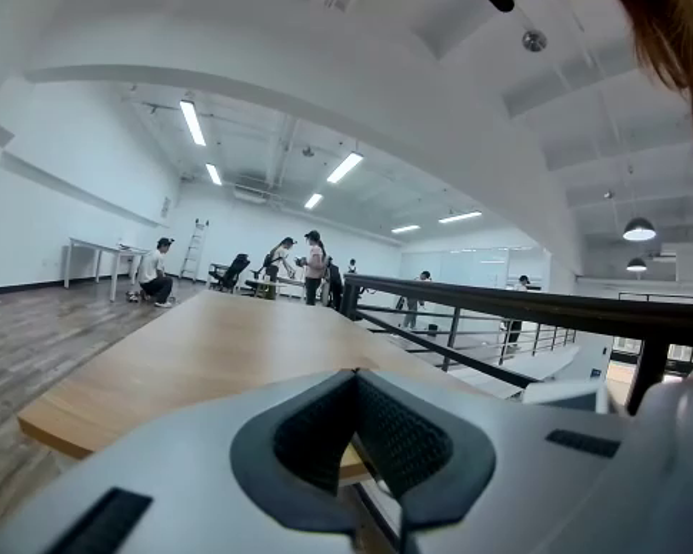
1. How far off is the point at column 240, row 130 from whoever took this picture? Use m.
About 3.53m
2. How far away from the viewer does the point at column 513, row 192 sit? Use m.
About 2.47m
3. Estimate depth: the point at column 486, row 216. Use m.
About 5.06m
4. How far away from the viewer does the point at column 183, row 381 sit? Use m.
About 0.31m
5. Estimate how far the point at column 532, row 279 lies from the point at column 486, row 216 in the physical scene. Use m.
About 2.04m
6. how far away is the point at column 532, row 279 from the camera in this shot
Use m.
About 4.25m
7. The point at column 387, row 234 is how far from the camera? Use m.
About 6.41m
8. distance camera the point at column 476, row 169
Use m.
About 2.09m
